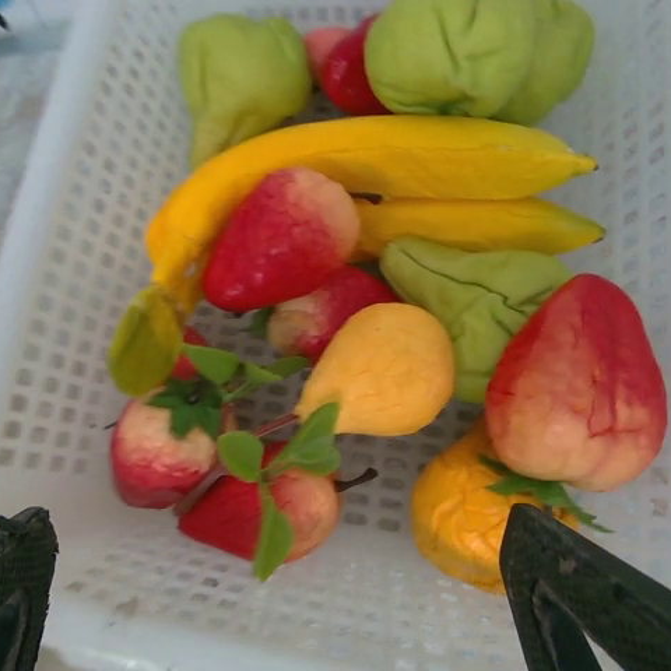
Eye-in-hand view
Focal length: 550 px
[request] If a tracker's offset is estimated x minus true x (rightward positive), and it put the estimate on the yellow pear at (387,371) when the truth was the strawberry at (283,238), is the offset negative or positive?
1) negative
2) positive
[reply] 2
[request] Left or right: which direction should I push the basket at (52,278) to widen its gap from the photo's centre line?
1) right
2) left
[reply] 2
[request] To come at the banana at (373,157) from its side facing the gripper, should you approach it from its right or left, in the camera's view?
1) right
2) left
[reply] 2
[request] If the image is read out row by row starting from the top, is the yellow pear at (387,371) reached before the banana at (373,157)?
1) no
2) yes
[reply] 1
